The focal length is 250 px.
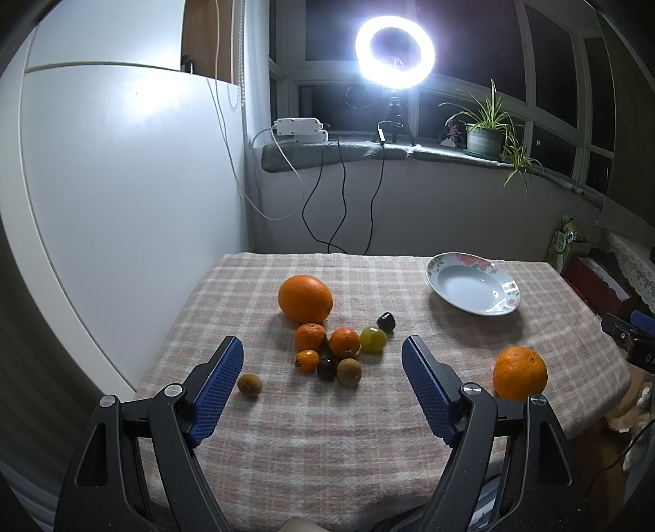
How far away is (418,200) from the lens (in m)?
0.707

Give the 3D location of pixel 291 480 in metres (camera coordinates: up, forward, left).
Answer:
(-0.188, 0.169, 0.028)

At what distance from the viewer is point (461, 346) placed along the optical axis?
0.297m

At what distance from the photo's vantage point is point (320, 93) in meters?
1.187

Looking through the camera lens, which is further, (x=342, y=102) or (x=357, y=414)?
(x=342, y=102)

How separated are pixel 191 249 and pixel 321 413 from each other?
0.363m

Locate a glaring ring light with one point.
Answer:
(395,51)

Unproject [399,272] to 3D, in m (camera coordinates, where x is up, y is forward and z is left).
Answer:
(-0.001, 0.451, -0.142)

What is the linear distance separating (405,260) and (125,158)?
508mm

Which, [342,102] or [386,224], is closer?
[386,224]

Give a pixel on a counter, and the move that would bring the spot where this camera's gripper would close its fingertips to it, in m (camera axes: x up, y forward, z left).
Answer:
(328, 430), offset (-0.122, 0.083, -0.005)

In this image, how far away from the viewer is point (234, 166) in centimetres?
59.4

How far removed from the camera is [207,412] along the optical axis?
7.1cm

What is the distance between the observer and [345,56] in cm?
101.8

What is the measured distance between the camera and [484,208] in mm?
699

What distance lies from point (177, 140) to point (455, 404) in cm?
47.7

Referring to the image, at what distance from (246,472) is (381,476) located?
12.5cm

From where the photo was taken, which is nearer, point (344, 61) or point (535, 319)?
point (535, 319)

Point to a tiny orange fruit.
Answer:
(307, 360)

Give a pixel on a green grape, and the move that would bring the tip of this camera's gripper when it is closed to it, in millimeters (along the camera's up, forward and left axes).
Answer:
[373, 339], offset (-46, 161, -60)

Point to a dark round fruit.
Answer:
(326, 368)

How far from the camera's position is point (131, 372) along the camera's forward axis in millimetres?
244
